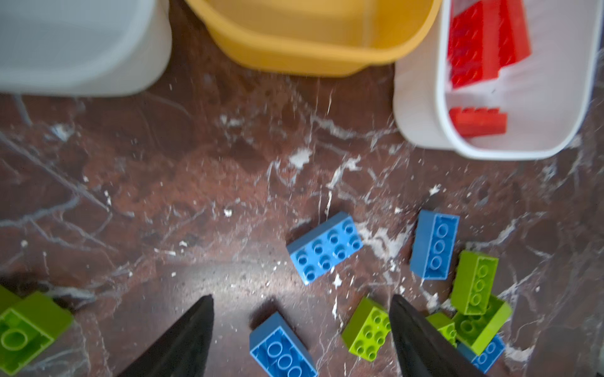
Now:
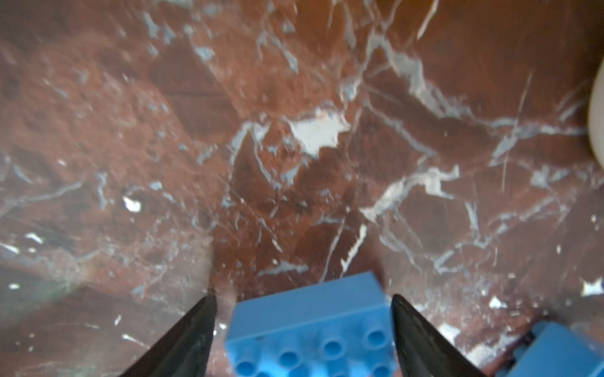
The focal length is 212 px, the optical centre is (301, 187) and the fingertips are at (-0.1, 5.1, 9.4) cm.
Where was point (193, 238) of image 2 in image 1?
[257, 220]
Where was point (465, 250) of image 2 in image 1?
[374, 189]
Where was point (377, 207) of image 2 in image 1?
[332, 182]
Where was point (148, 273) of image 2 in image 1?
[239, 245]
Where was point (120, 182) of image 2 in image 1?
[221, 203]
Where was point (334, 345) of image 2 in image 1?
[334, 238]
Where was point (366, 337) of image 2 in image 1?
[346, 230]
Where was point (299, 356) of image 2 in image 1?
[322, 248]
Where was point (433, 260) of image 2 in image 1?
[363, 198]
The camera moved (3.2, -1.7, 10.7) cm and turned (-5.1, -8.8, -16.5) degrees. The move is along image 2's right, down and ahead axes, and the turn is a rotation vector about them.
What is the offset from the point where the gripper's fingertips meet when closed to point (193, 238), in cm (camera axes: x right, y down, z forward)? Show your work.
Match in image 1: (257, 220)
Lens distortion: small
Corrected for the turn = (257, 220) rotated by (5.1, 8.8, 16.5) degrees = (285, 192)
Shift in x = 285 - 193 = 92 px
Pixels from centre = 285 - 301 = -16 px
Depth = (focal length * move right - pixels from centre * move ahead) / shift = (212 * 3.2 - (-16) * 10.7) / 92 = (678.4 - (-171.2)) / 92 = 849.6 / 92 = 9.2 cm
Right of the camera = (x - centre x) * depth / focal length = (193 - 301) * 9.2 / 212 = -4.7 cm
Down from the camera = (y - centre y) * depth / focal length = (238 - 187) * 9.2 / 212 = 2.2 cm
Offset = (right, down, depth) - fingertips = (-4.7, 2.2, 9.2) - (-0.1, 5.1, 9.4) = (-4.6, -2.9, -0.2) cm
Between the fingers? no
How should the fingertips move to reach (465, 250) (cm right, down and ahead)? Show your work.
Match in image 1: (374, 189)
Lens distortion: small
Corrected for the turn = (374, 189) rotated by (5.1, 8.8, 16.5) degrees = (411, 197)
Shift in x = 411 - 465 = -54 px
Pixels from centre = 411 - 301 = 110 px
Depth = (focal length * move right - pixels from centre * move ahead) / shift = (212 * 3.2 - 110 * 10.7) / (-54) = (678.4 - 1177) / (-54) = -498.6 / (-54) = 9.2 cm
Right of the camera ~ 7.1 cm
Down from the camera ~ 2.6 cm
Offset = (right, down, depth) - fingertips = (7.1, 2.6, 9.2) - (-0.1, 5.1, 9.4) = (7.2, -2.5, -0.2) cm
Between the fingers? no
